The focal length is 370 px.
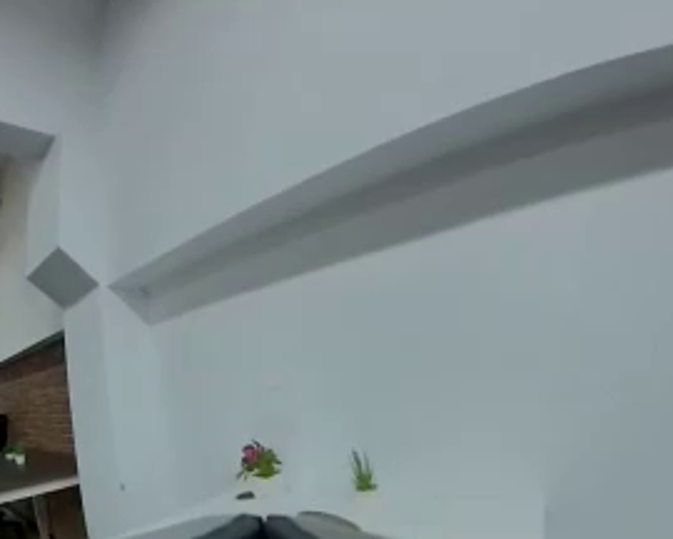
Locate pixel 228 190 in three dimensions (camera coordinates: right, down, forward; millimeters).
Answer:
(-282, -214, 972)

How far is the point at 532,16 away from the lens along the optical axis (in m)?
0.65

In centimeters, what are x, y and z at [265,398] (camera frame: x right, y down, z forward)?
(-19.9, 36.8, 102.2)

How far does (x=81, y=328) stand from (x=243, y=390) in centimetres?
79.7

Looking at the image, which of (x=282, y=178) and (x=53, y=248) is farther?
(x=53, y=248)

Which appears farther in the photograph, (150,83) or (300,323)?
(150,83)

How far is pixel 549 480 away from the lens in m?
0.66

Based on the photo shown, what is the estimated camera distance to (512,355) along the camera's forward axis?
742mm

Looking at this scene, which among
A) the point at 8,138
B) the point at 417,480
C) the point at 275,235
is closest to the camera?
the point at 417,480

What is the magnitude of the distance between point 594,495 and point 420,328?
50.4 cm

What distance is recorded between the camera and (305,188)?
0.88 meters

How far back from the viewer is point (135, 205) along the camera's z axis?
1.20m

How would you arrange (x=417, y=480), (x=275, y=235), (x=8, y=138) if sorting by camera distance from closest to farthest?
(x=417, y=480) → (x=275, y=235) → (x=8, y=138)

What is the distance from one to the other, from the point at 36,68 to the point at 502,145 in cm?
183.9

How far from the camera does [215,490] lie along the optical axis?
106.2 cm

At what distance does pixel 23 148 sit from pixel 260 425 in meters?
1.54

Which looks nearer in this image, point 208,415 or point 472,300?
point 472,300

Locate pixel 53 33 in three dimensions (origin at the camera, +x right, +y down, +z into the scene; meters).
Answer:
(-1.294, -1.215, 1.396)

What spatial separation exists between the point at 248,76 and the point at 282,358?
31.36 inches

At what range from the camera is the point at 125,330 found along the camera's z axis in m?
1.25

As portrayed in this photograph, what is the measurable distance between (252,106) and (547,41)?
692mm

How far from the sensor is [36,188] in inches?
53.65

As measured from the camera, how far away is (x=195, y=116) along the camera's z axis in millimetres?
1092
